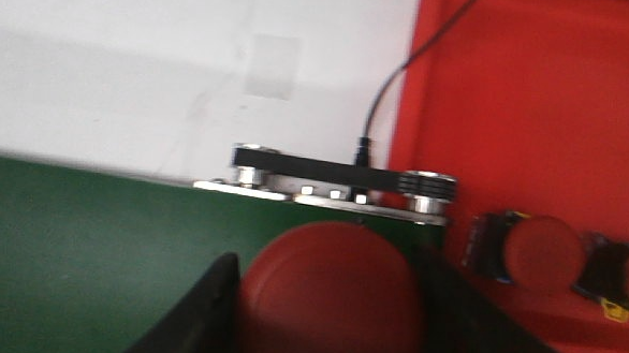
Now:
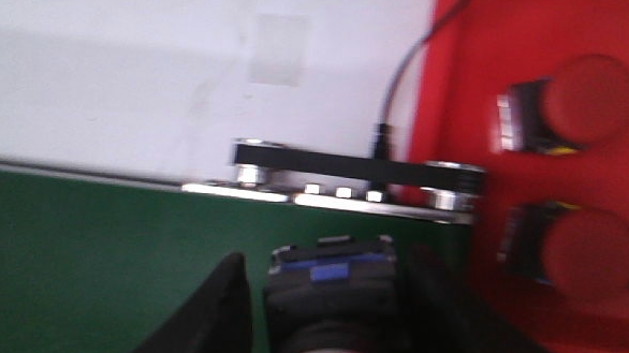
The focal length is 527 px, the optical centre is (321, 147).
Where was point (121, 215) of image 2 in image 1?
[135, 207]
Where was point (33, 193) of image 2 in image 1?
[53, 185]
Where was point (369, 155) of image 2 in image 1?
[354, 164]
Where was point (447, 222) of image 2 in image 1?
[424, 223]
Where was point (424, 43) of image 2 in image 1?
[403, 69]
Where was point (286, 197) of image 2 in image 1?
[285, 197]
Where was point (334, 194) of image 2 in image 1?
[327, 196]
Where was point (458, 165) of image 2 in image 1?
[435, 175]
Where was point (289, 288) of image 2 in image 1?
moved
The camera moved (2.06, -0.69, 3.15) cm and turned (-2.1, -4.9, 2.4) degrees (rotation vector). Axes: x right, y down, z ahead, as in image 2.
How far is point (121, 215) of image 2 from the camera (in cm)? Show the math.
In image 1: (135, 207)
Lens distortion: small
With the camera's turn undone = (135, 207) rotated by (2.1, 4.9, -2.4) degrees = (187, 193)
Shift in x = 187 − 121 = 66 px
Pixels from centre = 187 − 321 = -134 px
Depth = (focal length × move right − pixels from centre × move ahead) ÷ shift = (527 × 2.06 − (-134) × 3.15) ÷ 66 = (1085.62 − (-422.1)) ÷ 66 = 1507.72 ÷ 66 = 22.8 cm
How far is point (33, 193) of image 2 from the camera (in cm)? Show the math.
In image 1: (53, 185)
Lens distortion: small
With the camera's turn undone = (53, 185) rotated by (2.1, 4.9, -2.4) degrees = (109, 174)
Shift in x = 109 − 33 = 76 px
Pixels from centre = 109 − 321 = -212 px
Depth = (focal length × move right − pixels from centre × move ahead) ÷ shift = (527 × 2.06 − (-212) × 3.15) ÷ 76 = (1085.62 − (-667.8)) ÷ 76 = 1753.42 ÷ 76 = 23.1 cm
